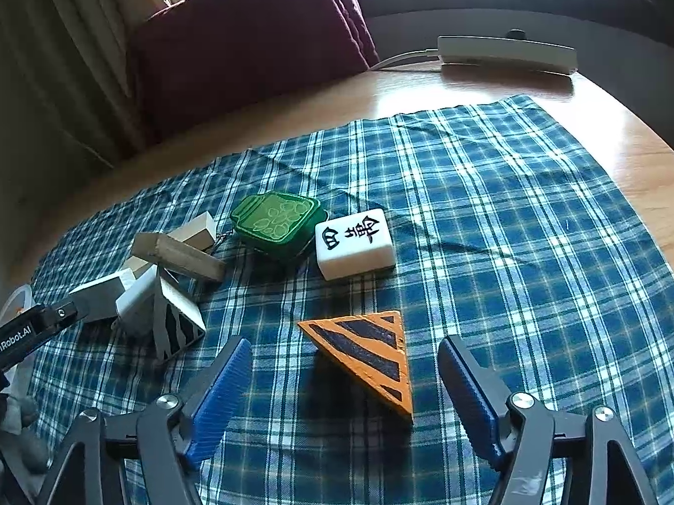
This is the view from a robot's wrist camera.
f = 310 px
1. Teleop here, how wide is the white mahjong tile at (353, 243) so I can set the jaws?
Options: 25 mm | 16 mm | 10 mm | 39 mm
39 mm
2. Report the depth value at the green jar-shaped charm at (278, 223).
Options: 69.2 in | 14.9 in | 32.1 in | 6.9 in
6.9 in
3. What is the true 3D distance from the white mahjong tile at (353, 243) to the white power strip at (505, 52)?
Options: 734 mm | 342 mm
342 mm
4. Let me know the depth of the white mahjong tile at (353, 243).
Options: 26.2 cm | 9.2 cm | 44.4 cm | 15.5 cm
15.5 cm
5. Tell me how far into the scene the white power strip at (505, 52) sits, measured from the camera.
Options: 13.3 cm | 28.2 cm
28.2 cm
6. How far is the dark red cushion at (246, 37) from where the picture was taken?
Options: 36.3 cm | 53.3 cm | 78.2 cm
36.3 cm
